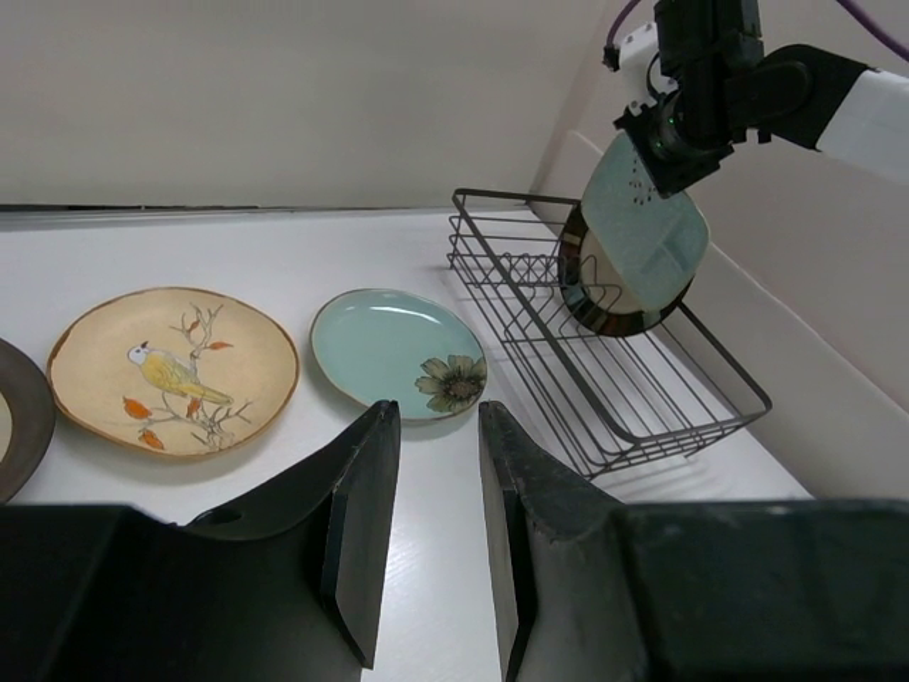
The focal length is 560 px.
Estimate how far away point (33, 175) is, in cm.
56.9
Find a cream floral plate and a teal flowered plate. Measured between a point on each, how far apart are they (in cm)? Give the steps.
Cream floral plate: at (171, 370), depth: about 49.6 cm
Teal flowered plate: at (391, 348), depth: about 61.9 cm
Offset in the image plane: about 18.4 cm
Depth offset = 61.9 - 49.6 = 12.3 cm
Straight-line distance = sqrt(offset in the image plane^2 + depth offset^2) = sqrt(18.4^2 + 12.3^2) = 22.1 cm
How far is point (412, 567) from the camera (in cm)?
45.2
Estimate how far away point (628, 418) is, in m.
0.689
